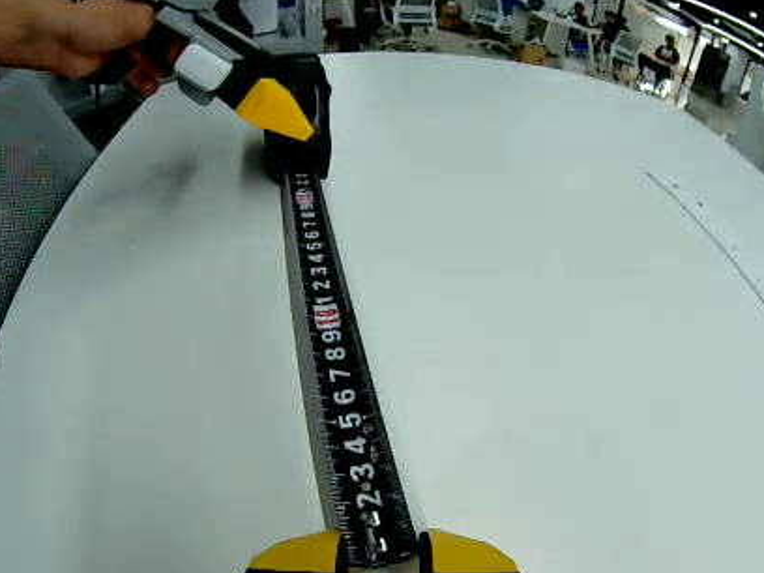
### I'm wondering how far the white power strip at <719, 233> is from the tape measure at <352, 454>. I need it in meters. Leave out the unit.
0.408

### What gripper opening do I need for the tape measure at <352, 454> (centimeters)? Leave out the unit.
2.4

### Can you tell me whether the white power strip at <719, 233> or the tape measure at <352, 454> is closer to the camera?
tape measure

